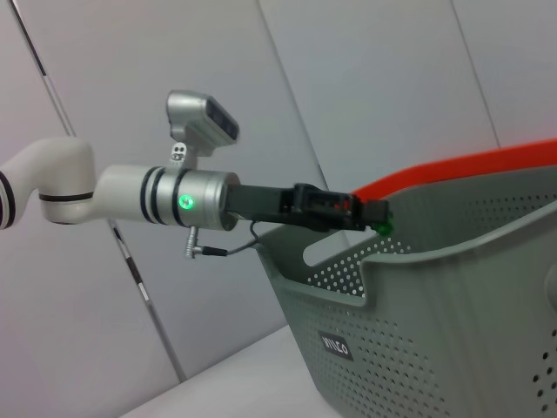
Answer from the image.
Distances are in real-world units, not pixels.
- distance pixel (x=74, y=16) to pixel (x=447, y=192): 59.0 cm.
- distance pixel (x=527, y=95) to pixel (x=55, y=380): 71.3 cm.
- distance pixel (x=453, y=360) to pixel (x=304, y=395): 33.3 cm.
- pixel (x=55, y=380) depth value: 76.3 cm.
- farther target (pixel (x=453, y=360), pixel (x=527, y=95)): Pixel (x=527, y=95).
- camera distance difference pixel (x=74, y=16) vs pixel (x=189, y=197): 29.4 cm.
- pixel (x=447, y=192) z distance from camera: 63.5 cm.
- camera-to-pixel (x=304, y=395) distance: 61.8 cm.
